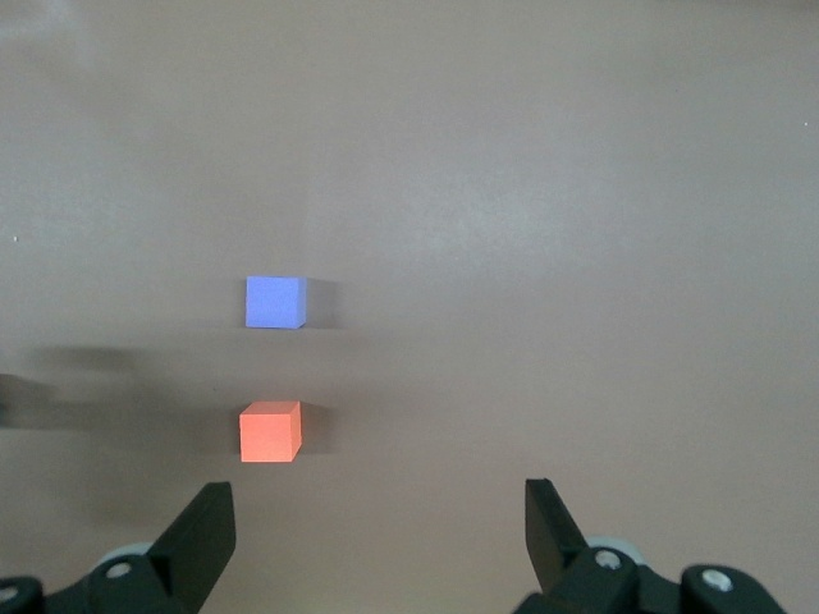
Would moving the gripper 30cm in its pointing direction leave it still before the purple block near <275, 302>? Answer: Yes.
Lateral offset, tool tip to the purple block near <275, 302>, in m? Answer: 0.146m to the left.
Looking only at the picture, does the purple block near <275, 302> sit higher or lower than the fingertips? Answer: Higher.
